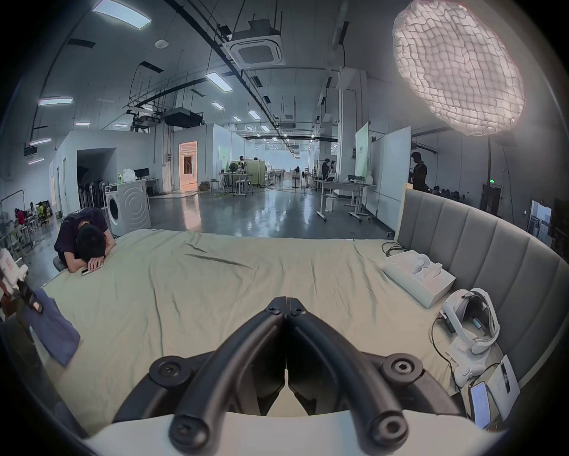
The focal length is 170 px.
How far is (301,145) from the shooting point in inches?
261.12

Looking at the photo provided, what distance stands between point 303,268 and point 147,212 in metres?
2.863

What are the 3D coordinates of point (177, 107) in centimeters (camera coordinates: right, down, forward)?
(-444.9, -505.2, 491.8)

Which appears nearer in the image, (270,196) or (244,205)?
(244,205)

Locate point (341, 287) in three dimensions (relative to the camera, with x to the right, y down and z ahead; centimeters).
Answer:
(20.8, 21.6, 57.3)

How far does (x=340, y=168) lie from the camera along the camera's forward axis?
18.075 ft

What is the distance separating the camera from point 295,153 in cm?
676.5

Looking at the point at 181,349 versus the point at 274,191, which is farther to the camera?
the point at 274,191

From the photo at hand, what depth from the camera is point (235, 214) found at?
3505 mm

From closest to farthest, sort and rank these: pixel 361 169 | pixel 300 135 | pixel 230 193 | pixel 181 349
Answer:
1. pixel 181 349
2. pixel 361 169
3. pixel 230 193
4. pixel 300 135

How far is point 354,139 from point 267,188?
12.642 feet

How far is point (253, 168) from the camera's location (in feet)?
21.697

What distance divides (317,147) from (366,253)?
684.7 centimetres

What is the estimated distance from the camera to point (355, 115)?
15.750 feet

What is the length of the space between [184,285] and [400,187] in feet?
9.919

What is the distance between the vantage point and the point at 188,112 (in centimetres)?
499.1

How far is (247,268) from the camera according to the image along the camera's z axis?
674 millimetres

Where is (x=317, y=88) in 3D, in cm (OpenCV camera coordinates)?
(134.8, -569.3, 530.5)

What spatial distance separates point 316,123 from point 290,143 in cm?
159.5

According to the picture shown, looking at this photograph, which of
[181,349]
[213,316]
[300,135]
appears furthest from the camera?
[300,135]

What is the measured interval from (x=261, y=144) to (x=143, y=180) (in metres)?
5.696

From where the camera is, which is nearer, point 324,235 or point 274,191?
point 324,235

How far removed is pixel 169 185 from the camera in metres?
6.401
